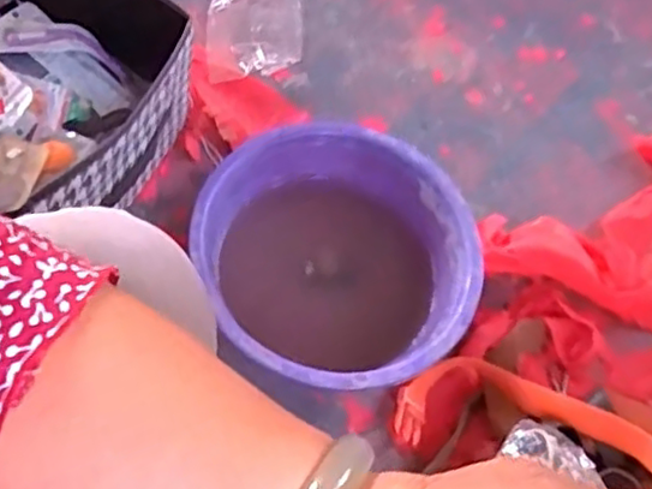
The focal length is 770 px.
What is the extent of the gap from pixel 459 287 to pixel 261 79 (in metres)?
0.38

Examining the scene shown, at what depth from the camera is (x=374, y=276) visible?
86.2 centimetres

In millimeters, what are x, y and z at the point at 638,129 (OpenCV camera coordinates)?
(415, -156, 1079)

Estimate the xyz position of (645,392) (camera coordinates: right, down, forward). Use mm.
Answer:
(355, 164, 912)

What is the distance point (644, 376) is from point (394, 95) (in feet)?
1.47

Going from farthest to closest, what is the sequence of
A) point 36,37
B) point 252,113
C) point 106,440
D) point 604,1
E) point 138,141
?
point 604,1
point 252,113
point 36,37
point 138,141
point 106,440

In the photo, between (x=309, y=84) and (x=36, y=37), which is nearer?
(x=36, y=37)

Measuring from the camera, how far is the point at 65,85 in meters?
0.86

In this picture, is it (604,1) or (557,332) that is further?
(604,1)

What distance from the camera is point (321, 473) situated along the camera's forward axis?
0.25 m

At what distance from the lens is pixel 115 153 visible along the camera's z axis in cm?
72.9

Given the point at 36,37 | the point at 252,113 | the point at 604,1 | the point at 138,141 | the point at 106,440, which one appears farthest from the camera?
the point at 604,1

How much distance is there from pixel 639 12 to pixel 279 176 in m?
0.67

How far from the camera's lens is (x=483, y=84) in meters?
1.07

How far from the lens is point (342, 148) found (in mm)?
851

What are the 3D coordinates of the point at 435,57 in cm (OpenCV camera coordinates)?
(14.7, -25.6, 106.7)

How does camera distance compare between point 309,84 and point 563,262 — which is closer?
point 563,262

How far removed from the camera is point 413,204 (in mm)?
849

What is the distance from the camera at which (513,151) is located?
1.04 metres

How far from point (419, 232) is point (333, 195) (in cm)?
10.1

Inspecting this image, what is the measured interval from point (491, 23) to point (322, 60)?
264 mm

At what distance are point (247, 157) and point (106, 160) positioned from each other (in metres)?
0.17

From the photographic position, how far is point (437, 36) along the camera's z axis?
1.08 m
